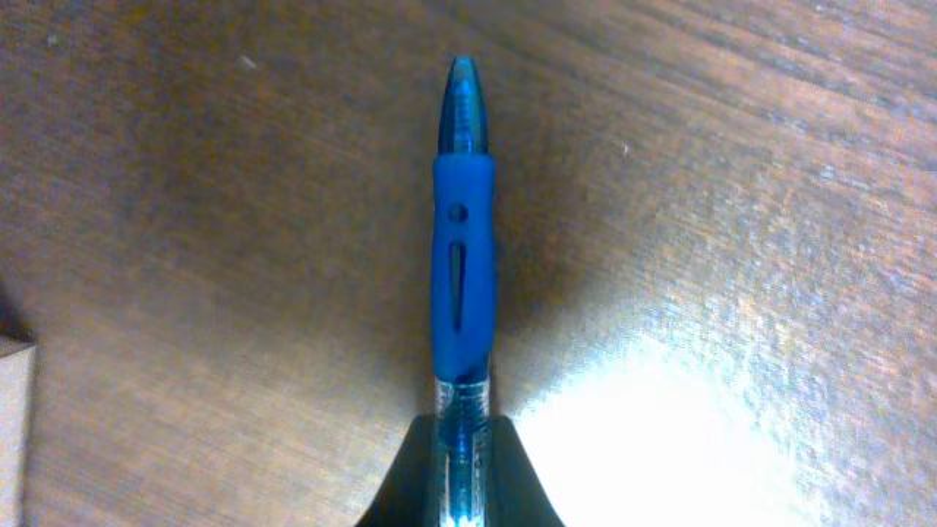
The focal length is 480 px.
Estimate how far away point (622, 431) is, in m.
0.099
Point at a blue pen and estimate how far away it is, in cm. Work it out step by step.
Location: (463, 167)
Edge pixels: (432, 292), (494, 292)
Size in pixels = 494 - 432 = 62 px
Physical size: about 1.1 cm
Distance from the camera = focal length * physical size / size in pixels = 480 * 1.1 / 62 = 8.5 cm
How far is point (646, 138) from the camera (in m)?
0.088
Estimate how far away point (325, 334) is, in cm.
10.1
